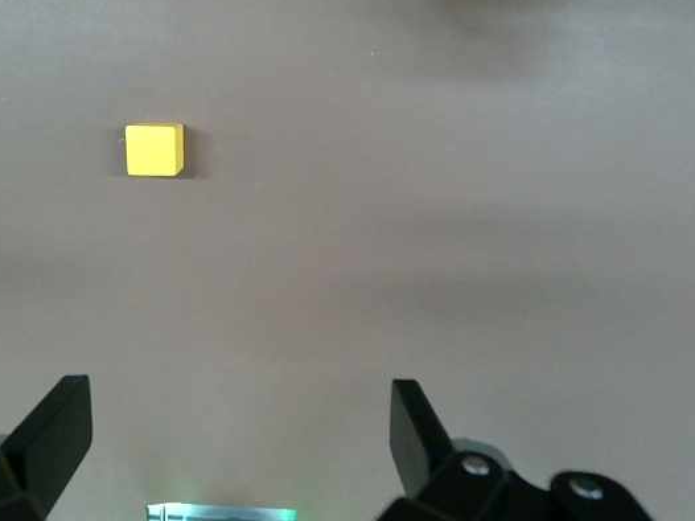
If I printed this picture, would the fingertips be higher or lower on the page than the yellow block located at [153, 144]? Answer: Lower.
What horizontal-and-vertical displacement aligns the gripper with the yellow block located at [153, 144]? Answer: 11.0 centimetres to the left and 8.0 centimetres up.
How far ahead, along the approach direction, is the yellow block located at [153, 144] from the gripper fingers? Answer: Approximately 35.5 centimetres.
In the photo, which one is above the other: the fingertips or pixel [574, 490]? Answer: The fingertips.
